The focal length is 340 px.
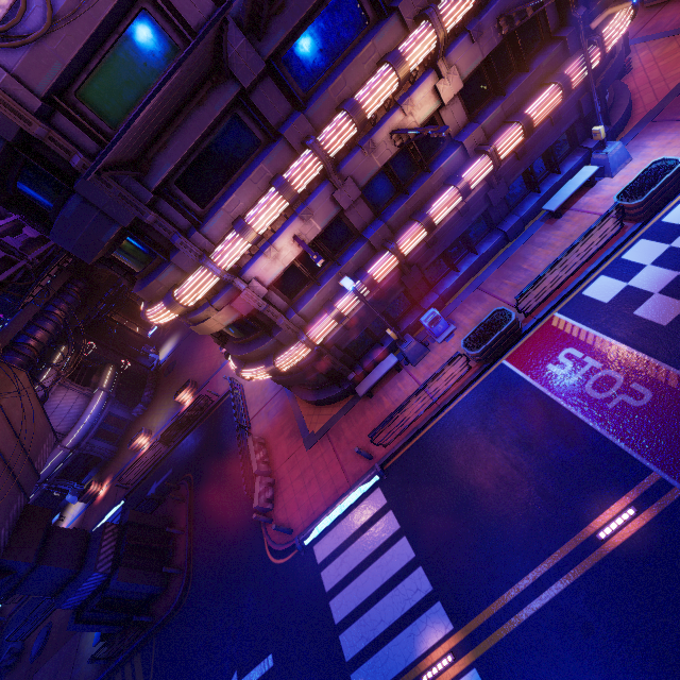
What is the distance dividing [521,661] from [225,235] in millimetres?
14572

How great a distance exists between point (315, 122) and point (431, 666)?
1654 centimetres

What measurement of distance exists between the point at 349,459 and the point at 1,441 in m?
15.7

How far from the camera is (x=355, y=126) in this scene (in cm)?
1072

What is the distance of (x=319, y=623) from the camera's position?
39.8 feet

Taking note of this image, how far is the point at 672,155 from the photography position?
43.2ft

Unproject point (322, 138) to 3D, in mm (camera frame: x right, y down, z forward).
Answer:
(-545, -6255, 10562)

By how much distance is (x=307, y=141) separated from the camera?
411 inches

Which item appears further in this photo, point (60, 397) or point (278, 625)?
point (60, 397)

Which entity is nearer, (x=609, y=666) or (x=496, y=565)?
(x=609, y=666)

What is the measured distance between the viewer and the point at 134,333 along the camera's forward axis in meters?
45.8

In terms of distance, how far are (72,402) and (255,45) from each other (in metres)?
35.0

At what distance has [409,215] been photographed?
13.7m

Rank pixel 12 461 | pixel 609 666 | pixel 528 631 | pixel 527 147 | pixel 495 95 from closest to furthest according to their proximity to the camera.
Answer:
pixel 609 666 → pixel 528 631 → pixel 495 95 → pixel 527 147 → pixel 12 461

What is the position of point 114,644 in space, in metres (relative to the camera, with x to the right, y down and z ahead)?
(-12.15, 16.38, 18.30)

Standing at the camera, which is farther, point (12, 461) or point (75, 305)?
point (75, 305)

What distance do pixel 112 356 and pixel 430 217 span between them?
130 feet

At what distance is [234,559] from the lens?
16406 mm

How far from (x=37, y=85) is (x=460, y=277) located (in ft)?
51.4

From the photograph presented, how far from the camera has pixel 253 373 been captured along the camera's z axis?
15117mm

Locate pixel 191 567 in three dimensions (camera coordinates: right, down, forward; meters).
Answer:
(-7.85, 12.07, 18.00)

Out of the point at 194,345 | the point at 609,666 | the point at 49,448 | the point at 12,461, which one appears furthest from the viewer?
the point at 194,345

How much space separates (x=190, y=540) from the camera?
63.4ft
